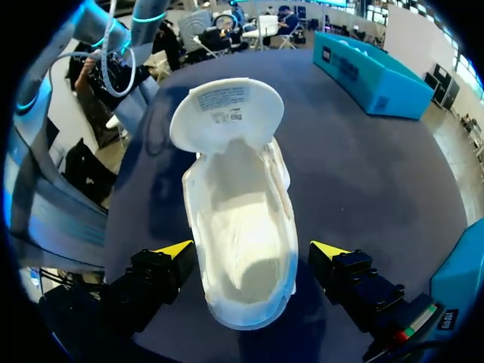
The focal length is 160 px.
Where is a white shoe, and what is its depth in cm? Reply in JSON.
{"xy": [228, 119], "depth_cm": 10.1}
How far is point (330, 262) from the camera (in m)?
0.074
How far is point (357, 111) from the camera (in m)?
0.297
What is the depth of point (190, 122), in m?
0.091
